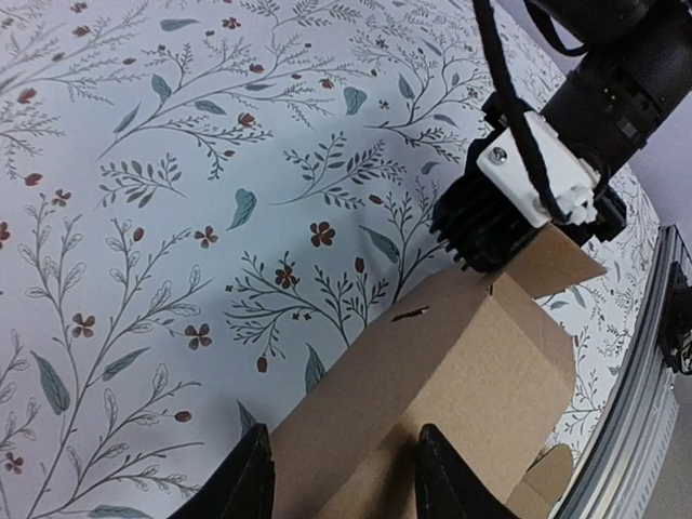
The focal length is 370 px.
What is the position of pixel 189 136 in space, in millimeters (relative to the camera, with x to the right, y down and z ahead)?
(-96, -74, 211)

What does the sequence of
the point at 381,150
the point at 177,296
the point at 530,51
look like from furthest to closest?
the point at 530,51 → the point at 381,150 → the point at 177,296

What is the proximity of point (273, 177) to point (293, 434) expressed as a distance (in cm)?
14.8

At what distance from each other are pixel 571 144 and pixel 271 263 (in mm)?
173

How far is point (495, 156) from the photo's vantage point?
12.7 centimetres

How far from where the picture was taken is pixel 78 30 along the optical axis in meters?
0.204

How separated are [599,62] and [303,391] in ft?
0.756

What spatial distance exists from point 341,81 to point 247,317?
198mm

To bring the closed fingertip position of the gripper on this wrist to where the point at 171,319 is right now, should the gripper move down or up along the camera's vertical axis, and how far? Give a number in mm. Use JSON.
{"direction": "up", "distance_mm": 19}

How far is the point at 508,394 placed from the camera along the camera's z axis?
0.356 feet

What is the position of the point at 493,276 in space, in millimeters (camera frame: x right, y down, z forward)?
(58, 9, 134)

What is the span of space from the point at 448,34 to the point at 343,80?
0.656 feet

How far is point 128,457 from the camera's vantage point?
0.460 ft

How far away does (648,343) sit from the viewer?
1.092ft

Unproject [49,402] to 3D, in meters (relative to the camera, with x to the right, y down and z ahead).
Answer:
(-0.147, 0.074, 0.133)

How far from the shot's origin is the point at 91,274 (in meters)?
0.163

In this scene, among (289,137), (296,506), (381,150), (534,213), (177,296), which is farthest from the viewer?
(381,150)

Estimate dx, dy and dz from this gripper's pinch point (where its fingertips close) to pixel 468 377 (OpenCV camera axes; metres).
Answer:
(0.039, -0.014, 0.014)

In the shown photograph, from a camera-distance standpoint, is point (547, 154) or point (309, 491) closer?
point (309, 491)

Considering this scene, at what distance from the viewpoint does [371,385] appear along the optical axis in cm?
13.3

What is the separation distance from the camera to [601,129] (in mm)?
144

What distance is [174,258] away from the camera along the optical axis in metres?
0.184

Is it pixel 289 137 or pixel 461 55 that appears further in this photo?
pixel 461 55

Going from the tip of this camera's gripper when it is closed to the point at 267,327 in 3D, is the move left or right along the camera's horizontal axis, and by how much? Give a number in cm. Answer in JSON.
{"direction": "left", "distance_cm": 4.0}

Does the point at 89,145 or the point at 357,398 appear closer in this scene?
the point at 357,398

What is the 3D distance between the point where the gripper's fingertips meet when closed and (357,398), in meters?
0.038

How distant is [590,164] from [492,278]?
87 mm
